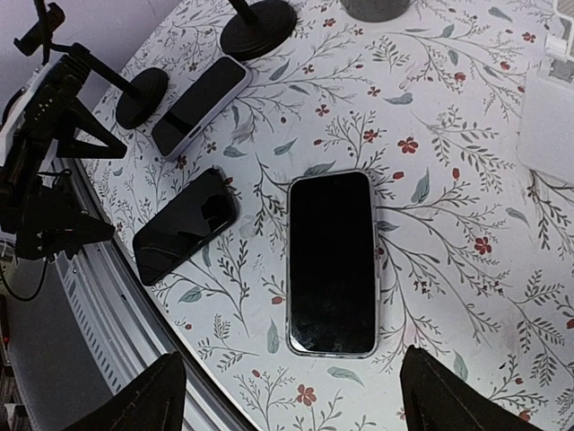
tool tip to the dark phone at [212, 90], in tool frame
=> Left: 3.7 inches, up: 3.0 inches, forward: 12.5 inches.
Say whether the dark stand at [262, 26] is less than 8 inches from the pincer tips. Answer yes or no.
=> No.
